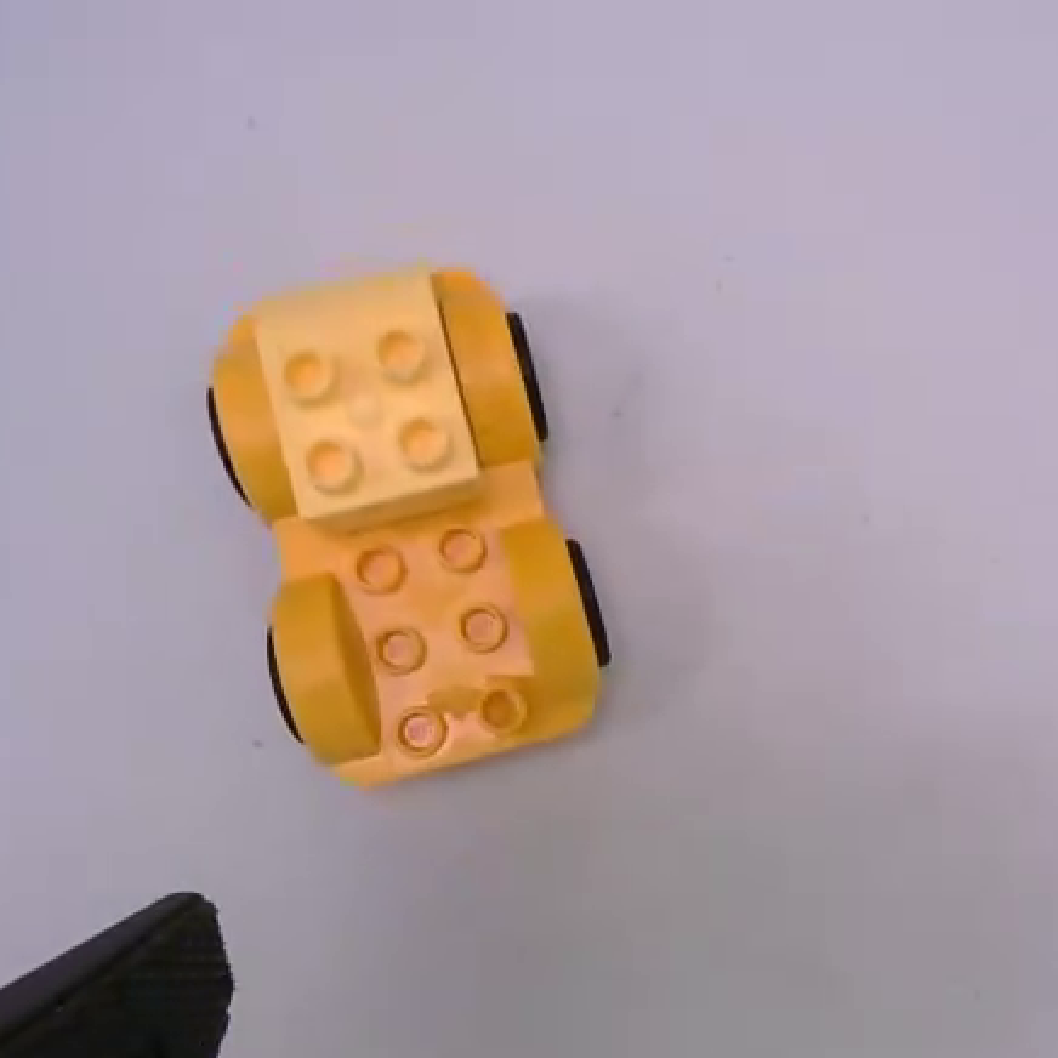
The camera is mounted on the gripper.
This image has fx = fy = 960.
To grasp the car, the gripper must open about 5.1 cm.
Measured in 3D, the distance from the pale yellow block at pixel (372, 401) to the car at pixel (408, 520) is 2.6 cm.
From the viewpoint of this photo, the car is 18.2 cm away.
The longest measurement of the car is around 9.1 cm.
